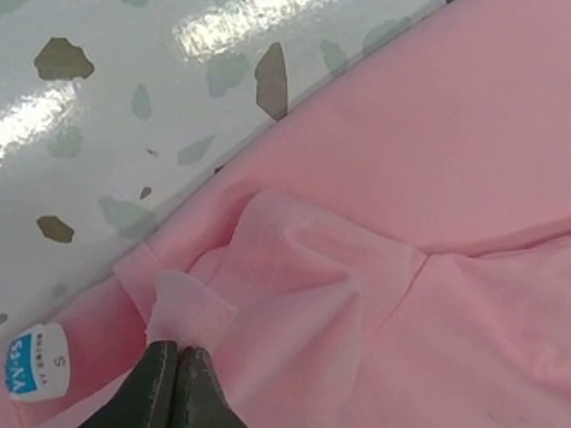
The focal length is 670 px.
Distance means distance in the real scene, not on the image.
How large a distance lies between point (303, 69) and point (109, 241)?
3.67 inches

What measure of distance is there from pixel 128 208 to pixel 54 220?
0.088 feet

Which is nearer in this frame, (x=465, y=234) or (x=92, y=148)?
(x=92, y=148)

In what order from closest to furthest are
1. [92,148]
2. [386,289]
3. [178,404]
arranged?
[178,404], [92,148], [386,289]

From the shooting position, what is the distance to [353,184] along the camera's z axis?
25.0cm

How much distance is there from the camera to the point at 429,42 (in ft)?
0.814

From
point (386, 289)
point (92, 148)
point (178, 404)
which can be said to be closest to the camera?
point (178, 404)

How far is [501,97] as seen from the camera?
0.254m

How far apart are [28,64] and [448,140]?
152 mm

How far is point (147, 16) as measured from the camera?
9.06 inches

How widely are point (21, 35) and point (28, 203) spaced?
0.058m

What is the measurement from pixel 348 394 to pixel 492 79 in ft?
0.419

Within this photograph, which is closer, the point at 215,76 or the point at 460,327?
the point at 215,76

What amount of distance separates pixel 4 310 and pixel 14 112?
0.071 meters

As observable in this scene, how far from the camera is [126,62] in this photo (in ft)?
0.757

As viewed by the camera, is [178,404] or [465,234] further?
[465,234]

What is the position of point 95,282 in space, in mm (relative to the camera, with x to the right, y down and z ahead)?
(-70, 25, 240)

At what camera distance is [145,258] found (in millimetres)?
237

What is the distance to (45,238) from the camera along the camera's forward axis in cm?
23.4

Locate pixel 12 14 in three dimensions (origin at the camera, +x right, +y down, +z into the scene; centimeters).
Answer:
(-9.2, -6.8, 22.1)

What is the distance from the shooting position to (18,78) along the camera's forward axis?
0.734ft

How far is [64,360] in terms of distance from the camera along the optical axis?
217 millimetres

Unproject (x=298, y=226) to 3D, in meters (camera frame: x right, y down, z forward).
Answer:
(0.004, 0.004, 0.237)
